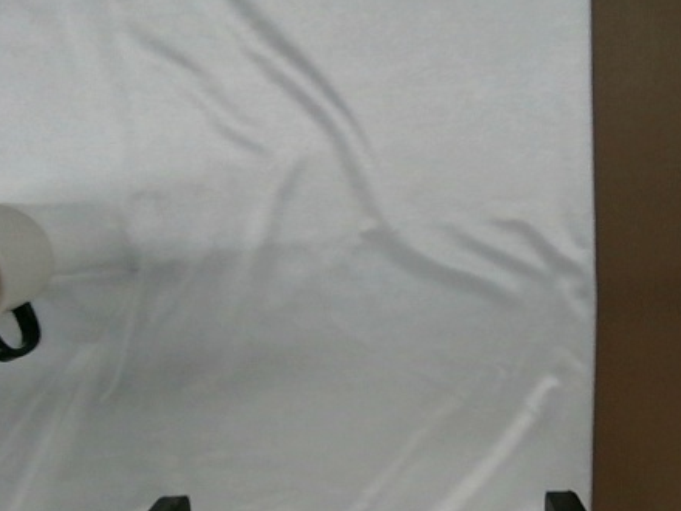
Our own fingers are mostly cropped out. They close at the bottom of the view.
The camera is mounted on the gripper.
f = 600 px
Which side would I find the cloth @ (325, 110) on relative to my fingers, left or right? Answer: left
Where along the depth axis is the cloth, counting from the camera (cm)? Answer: 50.7 cm
